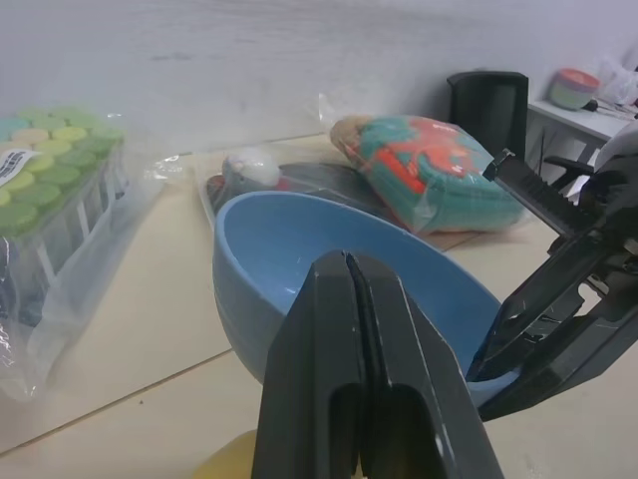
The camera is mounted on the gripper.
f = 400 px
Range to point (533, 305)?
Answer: 0.140 metres
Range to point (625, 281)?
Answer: 0.141 metres
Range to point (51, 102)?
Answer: 0.453 metres
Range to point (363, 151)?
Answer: 0.556 metres
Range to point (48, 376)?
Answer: 0.275 metres
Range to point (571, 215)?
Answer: 0.162 metres
